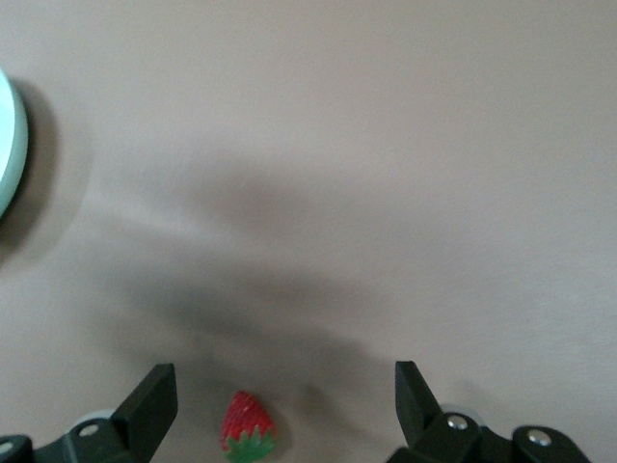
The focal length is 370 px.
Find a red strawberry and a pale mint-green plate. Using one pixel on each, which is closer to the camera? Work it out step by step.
Red strawberry: at (249, 431), depth ≈ 20.6 cm
Pale mint-green plate: at (13, 124), depth ≈ 29.6 cm
Compare the depths: 20.6 < 29.6
Answer: red strawberry
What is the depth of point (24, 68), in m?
0.336
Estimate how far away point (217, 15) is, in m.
0.287
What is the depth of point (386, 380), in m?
0.203
